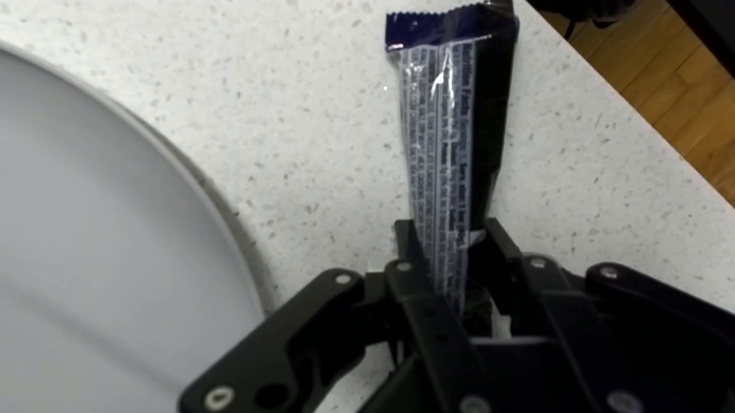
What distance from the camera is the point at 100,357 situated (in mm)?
181

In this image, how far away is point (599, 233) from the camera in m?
0.172

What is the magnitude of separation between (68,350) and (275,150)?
0.126 m

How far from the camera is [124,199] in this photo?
165mm

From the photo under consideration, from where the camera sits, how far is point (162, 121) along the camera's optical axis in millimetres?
161

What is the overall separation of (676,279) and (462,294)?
3.96 inches

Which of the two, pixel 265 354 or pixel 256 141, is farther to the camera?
pixel 256 141

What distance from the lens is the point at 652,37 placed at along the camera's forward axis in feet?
3.062

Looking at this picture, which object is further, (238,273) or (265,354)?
(238,273)

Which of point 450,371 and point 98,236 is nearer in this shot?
point 450,371

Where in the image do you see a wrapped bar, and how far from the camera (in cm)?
[439,132], 14.2 cm

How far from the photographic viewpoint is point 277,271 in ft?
0.579

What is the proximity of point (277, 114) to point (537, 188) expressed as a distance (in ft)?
0.349

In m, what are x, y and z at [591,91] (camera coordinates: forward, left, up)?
(0.159, -0.084, 0.042)

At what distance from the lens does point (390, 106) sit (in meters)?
0.160

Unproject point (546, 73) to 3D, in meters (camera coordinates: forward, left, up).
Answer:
(0.158, -0.066, 0.048)

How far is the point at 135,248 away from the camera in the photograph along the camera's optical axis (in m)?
0.170

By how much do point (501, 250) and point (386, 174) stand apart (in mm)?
54
